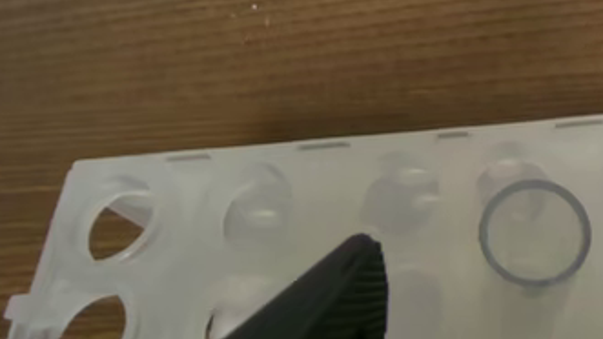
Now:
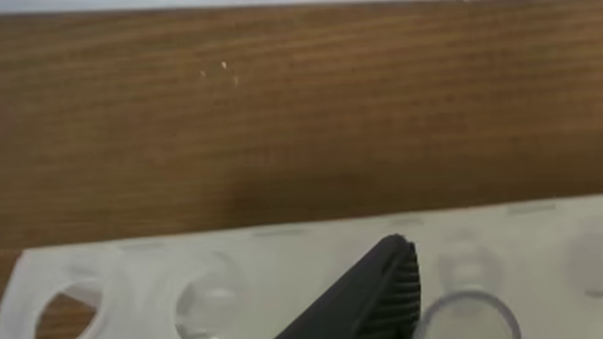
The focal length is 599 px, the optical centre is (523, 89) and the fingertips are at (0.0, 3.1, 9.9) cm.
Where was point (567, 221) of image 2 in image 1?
out of view
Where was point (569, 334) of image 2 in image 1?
out of view
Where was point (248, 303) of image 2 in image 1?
[295, 217]
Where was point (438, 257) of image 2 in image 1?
[479, 176]
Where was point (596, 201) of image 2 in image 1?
out of view
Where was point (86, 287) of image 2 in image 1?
[135, 203]
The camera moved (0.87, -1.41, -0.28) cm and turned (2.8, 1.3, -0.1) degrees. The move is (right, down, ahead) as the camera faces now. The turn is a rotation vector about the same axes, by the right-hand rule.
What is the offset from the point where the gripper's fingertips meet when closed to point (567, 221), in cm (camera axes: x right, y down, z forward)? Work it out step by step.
Match in image 1: out of view, so can't triangulate
Depth ≈ 14.6 cm
Right of the camera = (x - centre x) · depth / focal length = (567 - 523) · 14.6 / 599 = 1.1 cm
Down from the camera = (y - centre y) · depth / focal length = (221 - 89) · 14.6 / 599 = 3.2 cm
Offset = (right, down, depth) - fingertips = (1.1, 3.2, 14.6) - (0.0, 3.1, 9.9) = (1.1, 0.1, 4.7) cm
Between the fingers? no
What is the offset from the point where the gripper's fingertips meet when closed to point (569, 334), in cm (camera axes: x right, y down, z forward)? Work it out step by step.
Match in image 1: out of view, so can't triangulate
Depth ≈ 13.2 cm
Right of the camera = (x - centre x) · depth / focal length = (569 - 523) · 13.2 / 599 = 1.0 cm
Down from the camera = (y - centre y) · depth / focal length = (334 - 89) · 13.2 / 599 = 5.4 cm
Offset = (right, down, depth) - fingertips = (1.0, 5.4, 13.2) - (0.0, 3.1, 9.9) = (1.0, 2.3, 3.3) cm
Between the fingers? no
